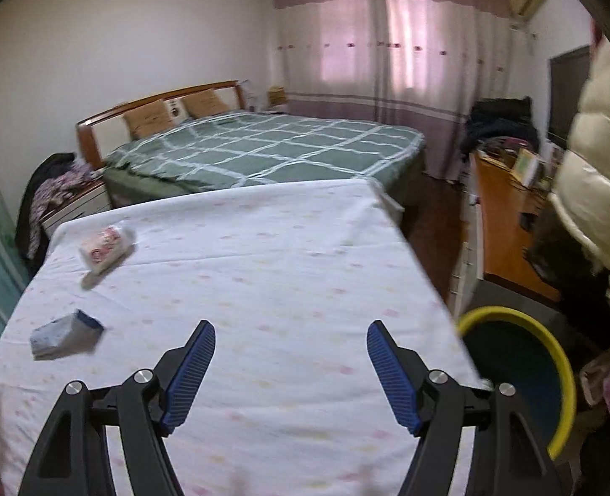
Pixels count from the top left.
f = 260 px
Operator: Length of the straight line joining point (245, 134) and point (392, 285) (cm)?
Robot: ~183.9cm
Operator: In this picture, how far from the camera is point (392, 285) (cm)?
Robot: ~26.0cm
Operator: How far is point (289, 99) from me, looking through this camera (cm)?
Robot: ~303.2cm
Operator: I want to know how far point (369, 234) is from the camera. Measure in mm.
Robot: ~327mm
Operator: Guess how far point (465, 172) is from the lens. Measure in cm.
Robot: ~225.3cm
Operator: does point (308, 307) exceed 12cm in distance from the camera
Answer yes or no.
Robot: Yes
